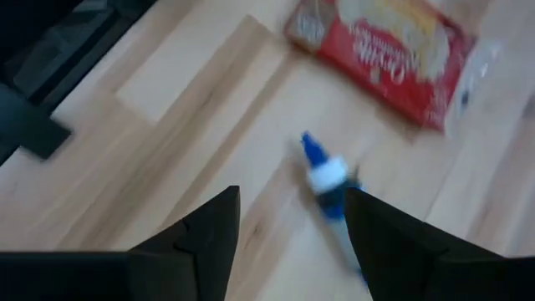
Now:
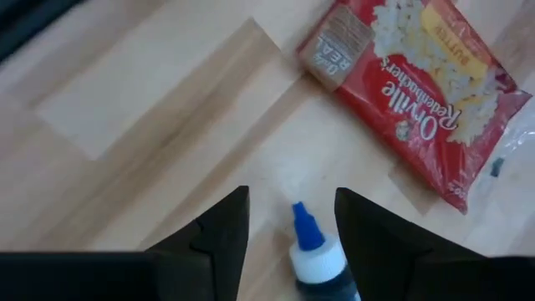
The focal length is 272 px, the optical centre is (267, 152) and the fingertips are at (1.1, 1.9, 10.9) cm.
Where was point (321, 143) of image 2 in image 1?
[315, 97]
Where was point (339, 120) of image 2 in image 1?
[326, 77]
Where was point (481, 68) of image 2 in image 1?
[429, 20]
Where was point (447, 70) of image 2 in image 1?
[403, 26]
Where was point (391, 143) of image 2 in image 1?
[370, 88]
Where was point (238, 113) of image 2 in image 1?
[249, 80]
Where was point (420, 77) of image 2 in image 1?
[382, 33]
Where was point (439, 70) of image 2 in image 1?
[396, 26]
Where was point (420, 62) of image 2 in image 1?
[379, 22]
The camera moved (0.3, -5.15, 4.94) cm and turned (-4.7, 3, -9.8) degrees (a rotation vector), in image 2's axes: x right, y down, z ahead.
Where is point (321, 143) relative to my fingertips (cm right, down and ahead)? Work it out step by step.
Same point in image 1: (315, 97)
Lens distortion: small
With the camera's turn undone = (315, 97) rotated by (4.7, -3, 9.8) degrees = (312, 82)
Parallax in y = 82 - 143 = -61 px
Pixels from centre = 82 - 152 = -70 px
Depth = (focal length · move down - pixels from centre · move ahead) / parallax = (272 · (-5.15) - (-70) · 4.94) / (-61) = (-1400.8 - (-345.8)) / (-61) = -1055 / (-61) = 17.3 cm
Right of the camera = (x - centre x) · depth / focal length = (321 - 267) · 17.3 / 272 = 3.4 cm
Down from the camera = (y - centre y) · depth / focal length = (143 - 152) · 17.3 / 272 = -0.6 cm
Offset = (right, down, depth) - fingertips = (3.4, -0.6, 17.3) - (1.1, 1.9, 10.9) = (2.3, -2.5, 6.4) cm
Between the fingers? no
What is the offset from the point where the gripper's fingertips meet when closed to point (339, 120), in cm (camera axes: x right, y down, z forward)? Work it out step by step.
Same point in image 1: (326, 77)
Lens distortion: small
With the camera's turn undone = (326, 77) rotated by (4.7, -3, 9.8) degrees = (327, 64)
Parallax in y = 64 - 120 = -56 px
Pixels from centre = 64 - 152 = -88 px
Depth = (focal length · move down - pixels from centre · move ahead) / parallax = (272 · (-5.15) - (-88) · 4.94) / (-56) = (-1400.8 - (-434.72)) / (-56) = -966.08 / (-56) = 17.3 cm
Right of the camera = (x - centre x) · depth / focal length = (339 - 267) · 17.3 / 272 = 4.6 cm
Down from the camera = (y - centre y) · depth / focal length = (120 - 152) · 17.3 / 272 = -2.0 cm
Offset = (right, down, depth) - fingertips = (4.6, -2.0, 17.3) - (1.1, 1.9, 10.9) = (3.5, -3.9, 6.4) cm
Between the fingers? no
